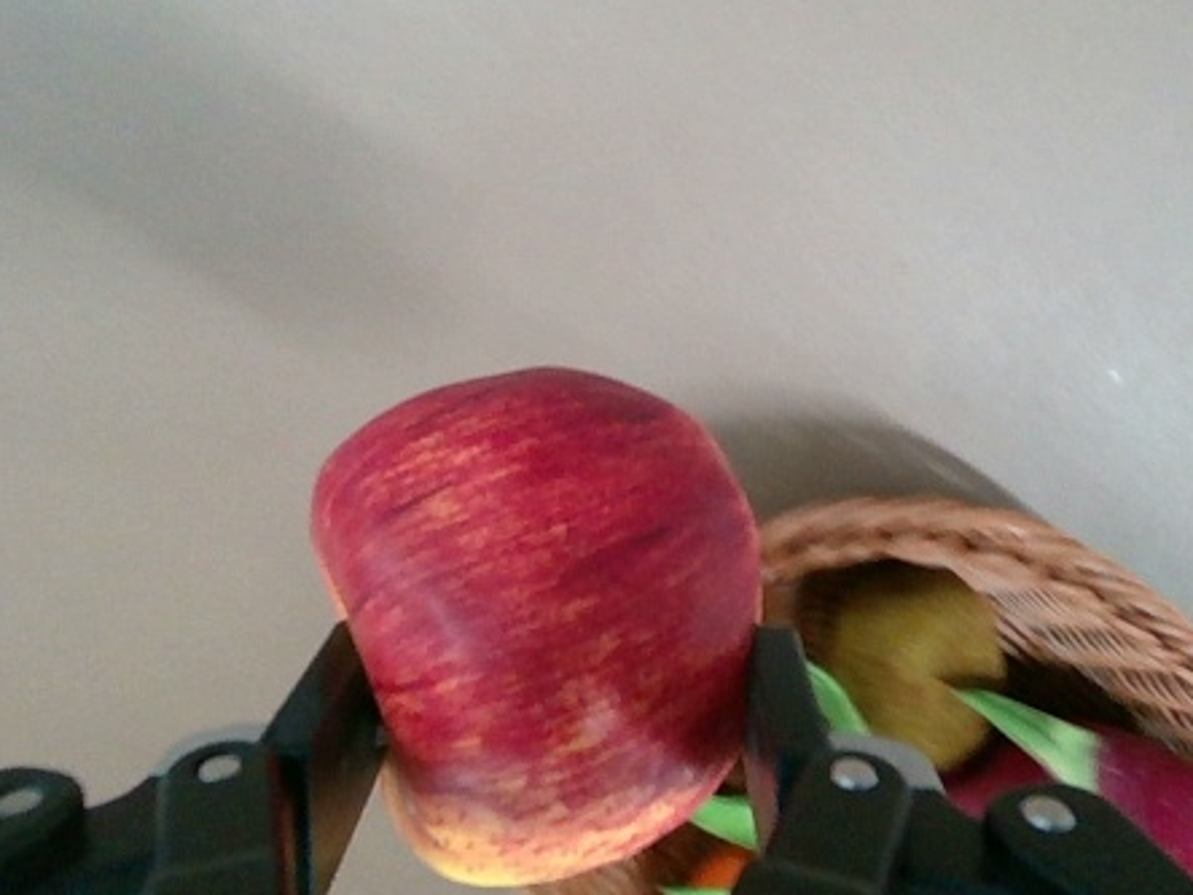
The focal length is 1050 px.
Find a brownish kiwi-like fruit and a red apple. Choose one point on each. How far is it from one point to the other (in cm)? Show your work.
Brownish kiwi-like fruit: at (904, 632), depth ≈ 33.8 cm
Red apple: at (533, 533), depth ≈ 13.2 cm
Difference in the image plane ≈ 12.6 cm
Depth difference = 33.8 − 13.2 = 20.6 cm
Total distance = √(difference in the image plane² + depth difference²) = √(12.6² + 20.6²) = 24.1 cm
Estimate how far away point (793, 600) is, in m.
0.355
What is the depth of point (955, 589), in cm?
34.3
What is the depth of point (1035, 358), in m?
0.371
